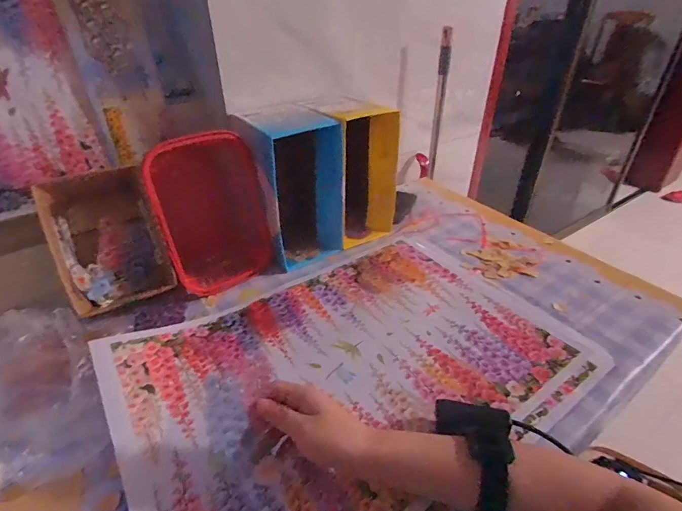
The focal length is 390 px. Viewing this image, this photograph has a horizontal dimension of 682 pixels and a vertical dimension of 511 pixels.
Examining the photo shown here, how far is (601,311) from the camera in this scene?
0.551 metres

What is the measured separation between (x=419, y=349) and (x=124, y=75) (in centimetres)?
58.0

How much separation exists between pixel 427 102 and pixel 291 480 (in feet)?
2.808

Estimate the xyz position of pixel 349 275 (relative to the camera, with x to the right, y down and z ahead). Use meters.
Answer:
(0.013, 0.032, 0.609)

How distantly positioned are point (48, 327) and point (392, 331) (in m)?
0.417

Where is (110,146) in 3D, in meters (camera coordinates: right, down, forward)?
(-0.358, -0.169, 0.600)

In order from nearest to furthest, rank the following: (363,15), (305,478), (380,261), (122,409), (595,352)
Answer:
(305,478)
(122,409)
(595,352)
(380,261)
(363,15)

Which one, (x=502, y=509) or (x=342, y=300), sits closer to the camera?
(x=502, y=509)

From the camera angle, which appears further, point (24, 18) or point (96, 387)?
point (24, 18)

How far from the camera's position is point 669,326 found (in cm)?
52.6

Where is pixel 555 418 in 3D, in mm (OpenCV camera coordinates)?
(228, 173, 411)

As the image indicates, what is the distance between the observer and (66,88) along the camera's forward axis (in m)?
0.552

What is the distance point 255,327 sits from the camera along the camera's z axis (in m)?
0.504

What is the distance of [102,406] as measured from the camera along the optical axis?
396mm

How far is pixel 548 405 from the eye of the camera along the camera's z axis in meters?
0.423

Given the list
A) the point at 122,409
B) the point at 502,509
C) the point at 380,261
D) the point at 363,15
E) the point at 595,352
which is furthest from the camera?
the point at 363,15

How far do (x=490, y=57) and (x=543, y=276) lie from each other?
28.40 inches

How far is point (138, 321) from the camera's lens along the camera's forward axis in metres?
0.528

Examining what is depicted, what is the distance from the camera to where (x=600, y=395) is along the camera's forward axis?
17.17 inches

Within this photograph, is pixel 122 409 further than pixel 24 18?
No

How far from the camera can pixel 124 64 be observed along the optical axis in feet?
1.876

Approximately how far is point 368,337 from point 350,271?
0.470 ft

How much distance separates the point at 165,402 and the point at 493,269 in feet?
1.653
